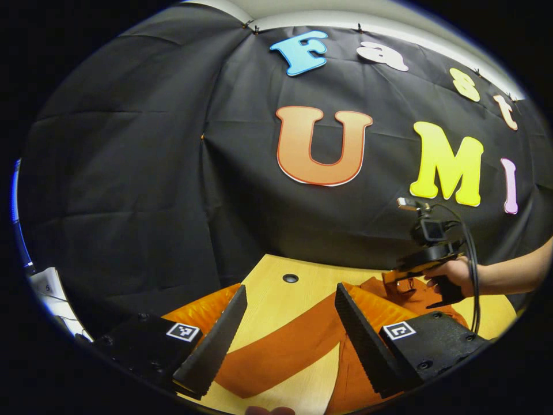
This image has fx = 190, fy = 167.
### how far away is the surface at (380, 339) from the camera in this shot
5.4 cm

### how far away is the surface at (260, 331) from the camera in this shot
31.1 cm

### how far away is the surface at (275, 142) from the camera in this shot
56.0 cm

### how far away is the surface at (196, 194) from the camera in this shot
59.1 cm

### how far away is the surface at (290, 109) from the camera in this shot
54.1 cm

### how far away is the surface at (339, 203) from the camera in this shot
54.1 cm

